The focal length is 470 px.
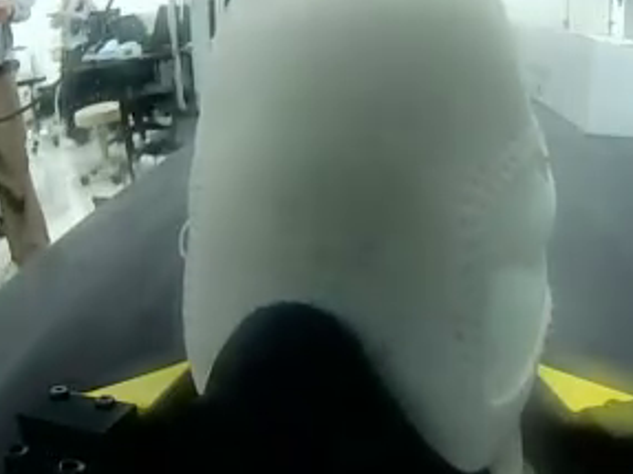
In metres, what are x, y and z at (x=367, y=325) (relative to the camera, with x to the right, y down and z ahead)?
(0.008, 0.014, 0.071)

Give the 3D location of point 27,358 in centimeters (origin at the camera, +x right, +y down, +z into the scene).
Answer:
(-11.7, 5.0, 15.7)

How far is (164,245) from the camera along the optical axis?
9.42 inches

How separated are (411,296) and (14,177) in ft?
6.401

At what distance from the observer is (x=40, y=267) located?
0.223 m

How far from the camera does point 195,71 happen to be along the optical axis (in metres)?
2.103

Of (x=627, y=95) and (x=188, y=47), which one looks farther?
(x=188, y=47)

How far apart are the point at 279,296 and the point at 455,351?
0.098 ft

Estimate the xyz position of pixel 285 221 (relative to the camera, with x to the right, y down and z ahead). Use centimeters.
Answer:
(-0.5, -0.2, 7.2)

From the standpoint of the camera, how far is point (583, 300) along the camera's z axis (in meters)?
0.170

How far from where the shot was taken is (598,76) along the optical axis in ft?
1.241

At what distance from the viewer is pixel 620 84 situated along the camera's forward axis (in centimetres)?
37.6

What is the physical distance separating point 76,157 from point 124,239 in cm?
352.6

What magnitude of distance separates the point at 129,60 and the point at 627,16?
16.024ft

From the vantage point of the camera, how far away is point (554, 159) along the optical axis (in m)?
0.335

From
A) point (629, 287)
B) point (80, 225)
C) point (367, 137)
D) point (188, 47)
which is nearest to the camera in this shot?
point (367, 137)

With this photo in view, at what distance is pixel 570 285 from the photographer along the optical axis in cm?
18.1

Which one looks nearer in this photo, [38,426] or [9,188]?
[38,426]

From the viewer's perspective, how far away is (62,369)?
15.3 centimetres

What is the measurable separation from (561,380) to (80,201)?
2.716 meters

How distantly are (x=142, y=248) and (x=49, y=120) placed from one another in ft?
15.198

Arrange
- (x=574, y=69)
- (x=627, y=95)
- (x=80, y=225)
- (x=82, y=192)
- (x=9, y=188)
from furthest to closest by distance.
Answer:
(x=82, y=192)
(x=9, y=188)
(x=574, y=69)
(x=627, y=95)
(x=80, y=225)

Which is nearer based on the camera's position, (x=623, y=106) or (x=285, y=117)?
(x=285, y=117)
